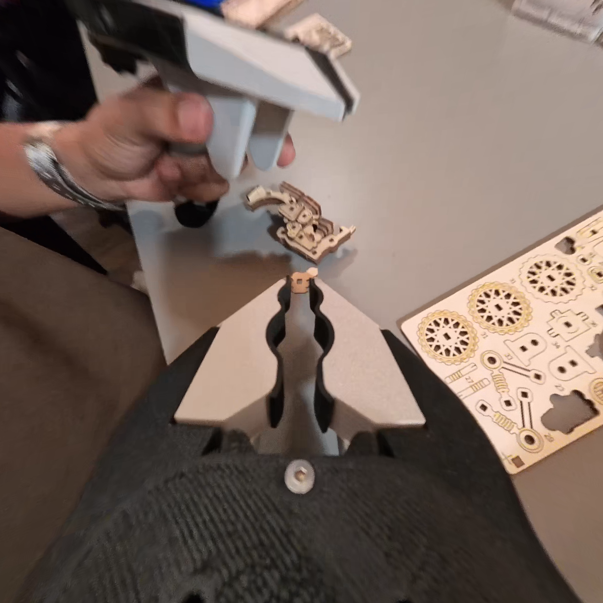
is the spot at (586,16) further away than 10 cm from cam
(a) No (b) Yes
(b) Yes
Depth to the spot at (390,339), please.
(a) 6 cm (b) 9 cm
(b) 9 cm
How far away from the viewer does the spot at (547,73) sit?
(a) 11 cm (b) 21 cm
(b) 21 cm
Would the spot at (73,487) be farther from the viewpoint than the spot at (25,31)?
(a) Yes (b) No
(b) No
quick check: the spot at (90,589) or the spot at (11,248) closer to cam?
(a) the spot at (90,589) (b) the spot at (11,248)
(a) the spot at (90,589)
